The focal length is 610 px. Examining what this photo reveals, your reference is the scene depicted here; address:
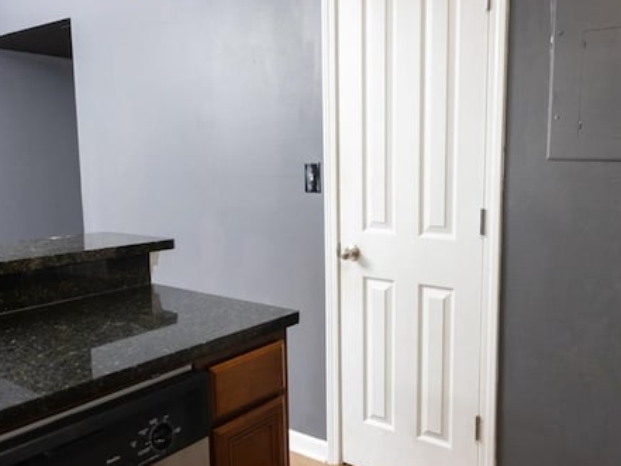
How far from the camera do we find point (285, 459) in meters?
1.45

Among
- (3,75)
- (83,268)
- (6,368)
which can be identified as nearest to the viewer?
(6,368)

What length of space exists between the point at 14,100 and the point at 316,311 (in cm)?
308

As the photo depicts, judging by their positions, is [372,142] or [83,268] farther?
[372,142]

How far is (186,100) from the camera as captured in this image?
114 inches

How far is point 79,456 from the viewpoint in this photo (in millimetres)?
1030

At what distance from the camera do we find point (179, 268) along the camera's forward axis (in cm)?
309

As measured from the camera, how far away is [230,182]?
2762 mm

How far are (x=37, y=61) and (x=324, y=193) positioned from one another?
3.08 m

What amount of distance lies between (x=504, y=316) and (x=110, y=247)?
1.27m

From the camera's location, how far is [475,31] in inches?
77.9

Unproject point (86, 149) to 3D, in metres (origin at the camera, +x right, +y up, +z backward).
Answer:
(-1.25, 0.47, -3.50)

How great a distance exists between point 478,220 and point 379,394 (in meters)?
0.82

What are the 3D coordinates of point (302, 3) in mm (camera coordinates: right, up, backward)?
(-32, 900, -2411)

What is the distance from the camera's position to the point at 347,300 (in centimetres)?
244

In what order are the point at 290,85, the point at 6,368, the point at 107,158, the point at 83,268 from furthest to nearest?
the point at 107,158, the point at 290,85, the point at 83,268, the point at 6,368

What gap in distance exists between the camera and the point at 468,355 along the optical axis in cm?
213

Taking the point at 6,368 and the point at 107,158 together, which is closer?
the point at 6,368

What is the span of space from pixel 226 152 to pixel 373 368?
115 cm

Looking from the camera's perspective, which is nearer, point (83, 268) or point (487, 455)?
point (83, 268)

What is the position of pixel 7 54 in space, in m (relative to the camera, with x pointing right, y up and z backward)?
(-2.09, 1.23, -4.34)

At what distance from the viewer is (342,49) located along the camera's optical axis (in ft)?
7.60

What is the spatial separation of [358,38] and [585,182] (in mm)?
974
